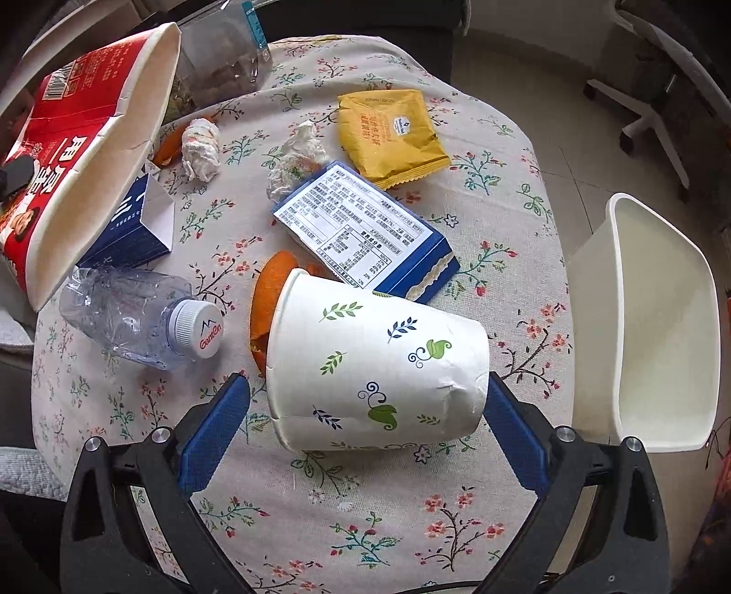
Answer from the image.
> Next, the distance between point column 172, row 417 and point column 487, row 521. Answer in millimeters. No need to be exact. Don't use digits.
Two hundred two millimetres
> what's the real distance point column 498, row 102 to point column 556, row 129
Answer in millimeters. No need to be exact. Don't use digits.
One hundred seventy-seven millimetres
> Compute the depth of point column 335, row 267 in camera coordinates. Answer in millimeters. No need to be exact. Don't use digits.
One hundred forty-three millimetres
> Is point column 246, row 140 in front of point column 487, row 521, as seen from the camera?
No
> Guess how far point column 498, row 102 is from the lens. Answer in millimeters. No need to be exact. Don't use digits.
Five hundred seventy-one millimetres
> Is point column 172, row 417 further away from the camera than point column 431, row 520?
Yes
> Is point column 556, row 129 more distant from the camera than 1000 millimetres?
No
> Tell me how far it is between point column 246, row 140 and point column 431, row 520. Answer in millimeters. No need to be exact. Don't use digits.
Three hundred seventeen millimetres
